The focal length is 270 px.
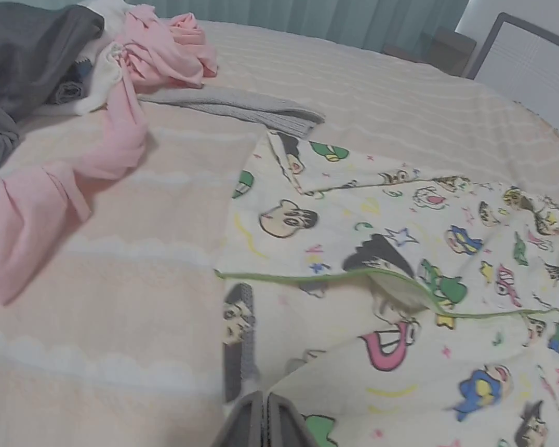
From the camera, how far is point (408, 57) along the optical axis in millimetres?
1288

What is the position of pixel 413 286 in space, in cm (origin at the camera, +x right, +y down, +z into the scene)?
(8.2, 3.7, 15.2)

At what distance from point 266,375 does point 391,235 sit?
14.0 centimetres

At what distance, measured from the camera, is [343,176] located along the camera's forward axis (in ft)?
0.82

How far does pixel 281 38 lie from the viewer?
82.3 centimetres

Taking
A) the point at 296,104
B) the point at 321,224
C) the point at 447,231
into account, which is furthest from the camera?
the point at 296,104

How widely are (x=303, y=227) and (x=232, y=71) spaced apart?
38.3cm

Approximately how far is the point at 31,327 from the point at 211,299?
0.356ft

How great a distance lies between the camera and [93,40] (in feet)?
0.82

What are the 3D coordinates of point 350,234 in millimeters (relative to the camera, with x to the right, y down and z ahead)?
(51, 7, 189)

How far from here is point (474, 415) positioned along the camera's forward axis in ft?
0.40

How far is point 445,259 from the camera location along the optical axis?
0.662ft

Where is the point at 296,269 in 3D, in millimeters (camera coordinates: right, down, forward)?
(10, 28, 163)

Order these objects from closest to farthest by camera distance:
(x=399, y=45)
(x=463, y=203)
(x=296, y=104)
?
(x=463, y=203), (x=296, y=104), (x=399, y=45)

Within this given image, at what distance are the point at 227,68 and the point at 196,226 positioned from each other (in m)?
0.39

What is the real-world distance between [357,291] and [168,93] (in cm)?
31.6

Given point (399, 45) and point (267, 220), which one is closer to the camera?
point (267, 220)

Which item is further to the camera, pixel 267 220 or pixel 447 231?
pixel 447 231

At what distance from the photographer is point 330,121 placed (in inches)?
14.19

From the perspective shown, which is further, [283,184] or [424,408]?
[283,184]

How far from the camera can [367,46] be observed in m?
1.34

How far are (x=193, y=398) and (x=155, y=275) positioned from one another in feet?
0.25

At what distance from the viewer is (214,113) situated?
0.31 meters
